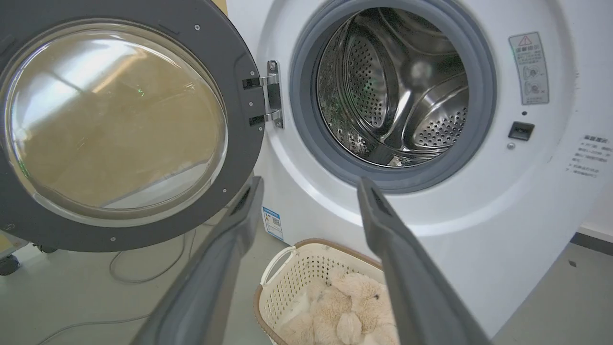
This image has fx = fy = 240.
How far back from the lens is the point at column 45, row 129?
About 28.8 cm from the camera.
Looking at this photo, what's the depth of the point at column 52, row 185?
Roughly 31.2 cm.
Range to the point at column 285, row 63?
46.1 cm from the camera.
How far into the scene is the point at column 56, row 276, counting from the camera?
I'd say 69.3 cm.
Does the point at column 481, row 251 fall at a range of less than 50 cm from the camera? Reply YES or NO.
YES
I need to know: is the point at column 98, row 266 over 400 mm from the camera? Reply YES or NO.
YES
